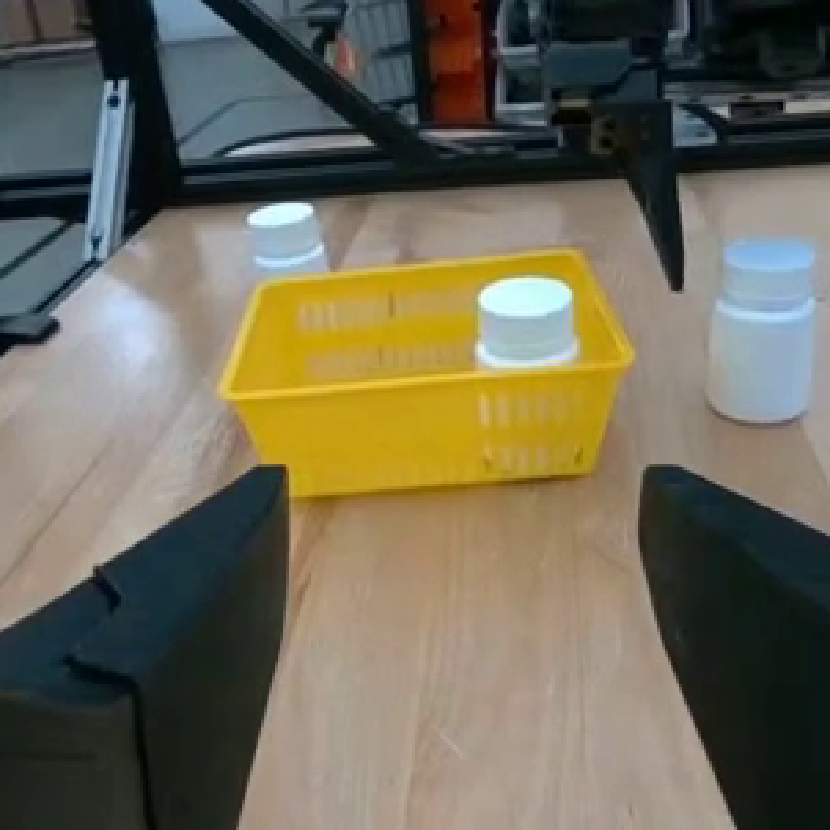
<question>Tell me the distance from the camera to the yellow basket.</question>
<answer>32.4 centimetres.</answer>
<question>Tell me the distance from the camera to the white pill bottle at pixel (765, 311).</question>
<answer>34.9 centimetres.</answer>
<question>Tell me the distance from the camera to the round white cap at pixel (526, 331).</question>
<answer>32.6 centimetres.</answer>
